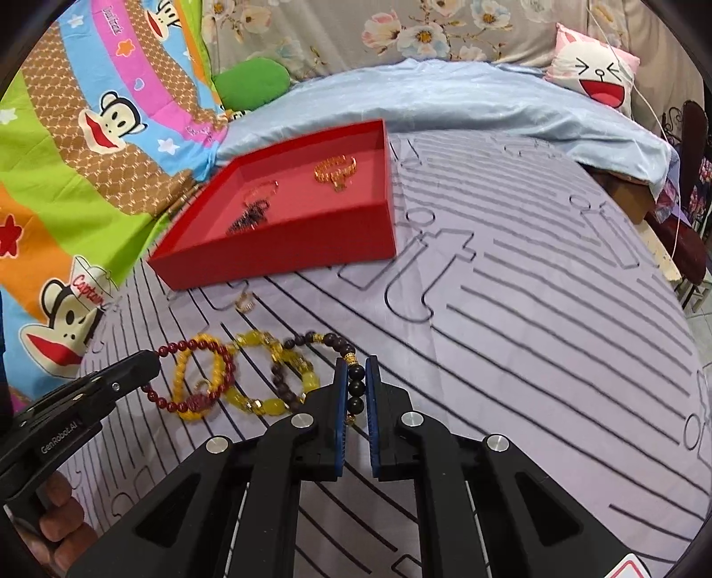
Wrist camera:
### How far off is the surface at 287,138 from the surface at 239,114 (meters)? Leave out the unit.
0.620

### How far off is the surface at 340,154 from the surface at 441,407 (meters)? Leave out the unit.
0.354

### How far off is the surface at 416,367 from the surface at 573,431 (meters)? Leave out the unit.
0.100

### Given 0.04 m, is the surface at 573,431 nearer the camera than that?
no

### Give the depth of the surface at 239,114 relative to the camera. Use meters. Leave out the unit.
0.829

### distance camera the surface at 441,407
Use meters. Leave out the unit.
0.132

